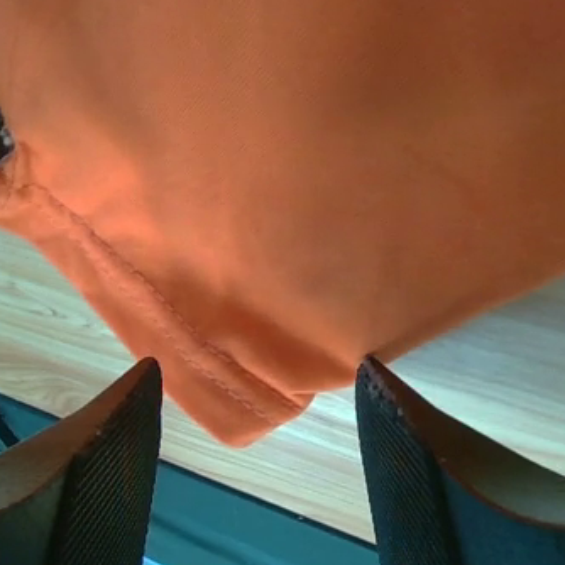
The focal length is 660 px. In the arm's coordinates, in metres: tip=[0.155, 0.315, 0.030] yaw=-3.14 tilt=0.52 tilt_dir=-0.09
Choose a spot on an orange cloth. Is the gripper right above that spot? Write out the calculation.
Orange cloth: pixel (330, 119)
Going straight down, the gripper lands at: (280, 350)
Error right in the picture: about 0.006 m
Error up in the picture: about 0.063 m
Picture right, in the arm's axes = (cos(yaw), sin(yaw)) = (cos(-3.14), sin(-3.14)) = (-1.000, -0.002)
Picture up, in the arm's axes = (-sin(yaw), cos(yaw)) = (0.002, -1.000)
Move = error right * picture right + error up * picture up = 0.006 * (-1.000, -0.002) + 0.063 * (0.002, -1.000) = (-0.006, -0.063) m
Goal = tip + move = (0.155, 0.315) + (-0.006, -0.063) = (0.149, 0.252) m
Distance to move = sqrt((-0.006)^2 + (-0.063)^2) = 0.063 m
Lined up (within 0.02 m)? 0.063 >= 0.02, so no
